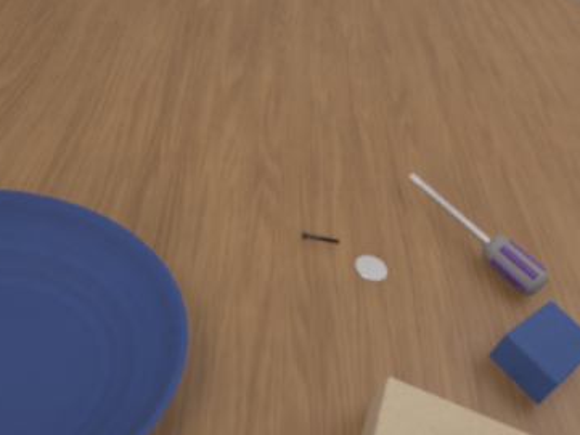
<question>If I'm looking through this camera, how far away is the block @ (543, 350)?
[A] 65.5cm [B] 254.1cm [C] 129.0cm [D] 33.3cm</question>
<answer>[D]</answer>
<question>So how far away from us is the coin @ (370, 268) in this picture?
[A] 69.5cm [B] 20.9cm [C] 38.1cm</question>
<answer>[C]</answer>
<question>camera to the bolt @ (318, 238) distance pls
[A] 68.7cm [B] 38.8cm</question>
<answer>[B]</answer>
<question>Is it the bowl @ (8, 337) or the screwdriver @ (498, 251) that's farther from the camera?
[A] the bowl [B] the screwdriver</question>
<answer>[B]</answer>
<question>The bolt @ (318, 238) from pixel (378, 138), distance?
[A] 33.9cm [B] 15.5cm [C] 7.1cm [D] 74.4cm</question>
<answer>[B]</answer>
